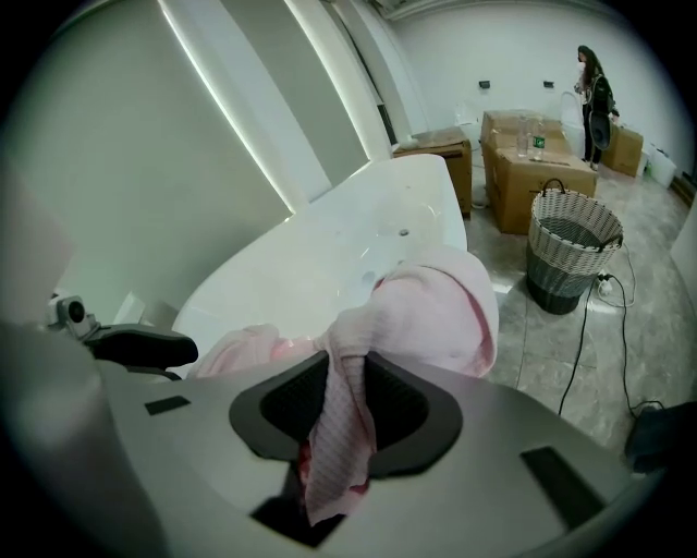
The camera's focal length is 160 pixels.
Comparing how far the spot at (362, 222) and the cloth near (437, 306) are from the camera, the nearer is the cloth near (437, 306).
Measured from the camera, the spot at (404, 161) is 85.3 centimeters away.
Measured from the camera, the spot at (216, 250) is 63.4 centimeters away.
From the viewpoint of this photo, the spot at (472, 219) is 97.1 centimeters away.
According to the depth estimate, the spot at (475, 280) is 11.7 centimeters from the camera.
